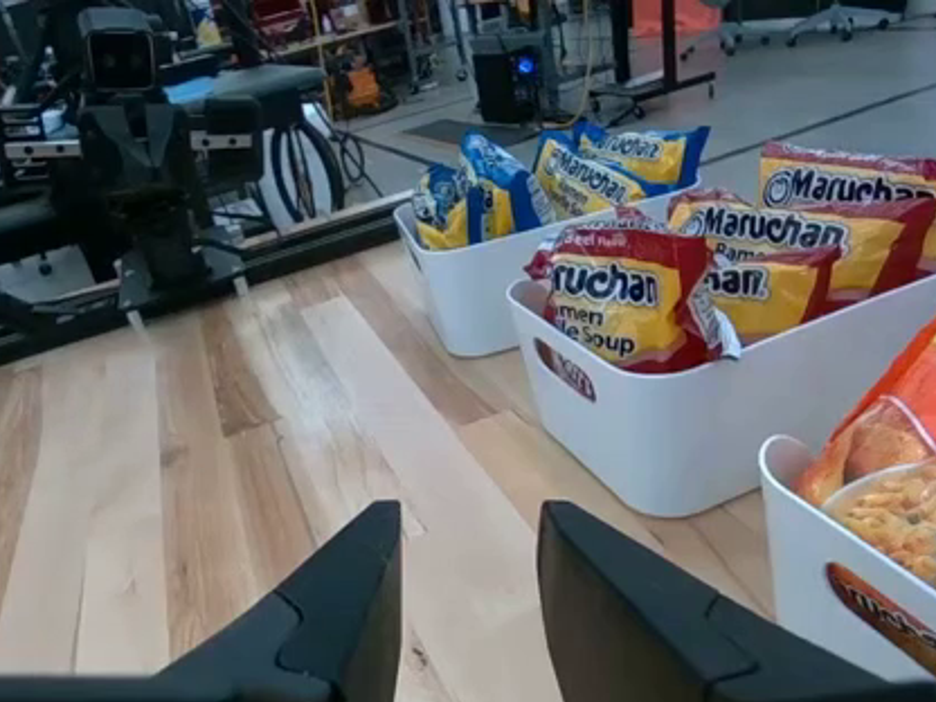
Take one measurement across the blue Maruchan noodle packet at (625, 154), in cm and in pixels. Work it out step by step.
Physical span ≈ 8.7 cm
Edges: (580, 153), (697, 157)
Span in the image = √((697 - 580)² + (157 - 153)²) = 117 px
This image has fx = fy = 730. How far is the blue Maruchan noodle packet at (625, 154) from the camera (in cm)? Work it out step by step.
Depth = focal length × physical span / span in the image = 730 × 8.7 / 117 = 54.3 cm
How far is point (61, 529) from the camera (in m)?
0.431
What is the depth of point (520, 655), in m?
0.282
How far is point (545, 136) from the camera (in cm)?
57.8
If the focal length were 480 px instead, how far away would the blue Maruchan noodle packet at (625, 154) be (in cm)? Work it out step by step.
Depth = focal length × physical span / span in the image = 480 × 8.7 / 117 = 35.7 cm
